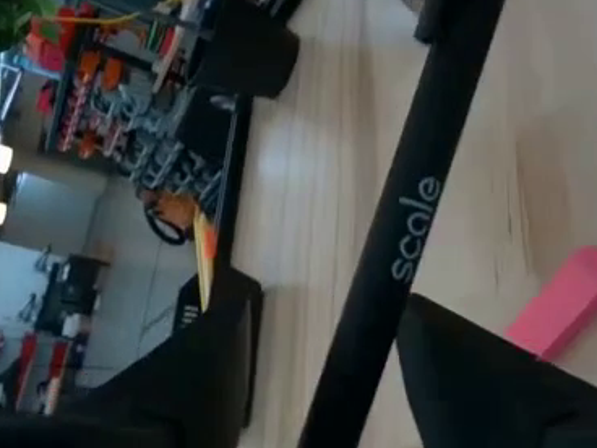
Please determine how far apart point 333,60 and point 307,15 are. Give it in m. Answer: Somewhere around 0.14 m.
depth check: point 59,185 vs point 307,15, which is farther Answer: Probably point 59,185.
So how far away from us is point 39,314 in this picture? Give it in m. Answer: Roughly 4.01 m from the viewpoint.
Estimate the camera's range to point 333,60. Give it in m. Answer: That's 0.50 m.
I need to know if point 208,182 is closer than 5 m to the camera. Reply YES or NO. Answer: YES.
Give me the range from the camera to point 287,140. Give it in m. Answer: It's about 0.55 m away.
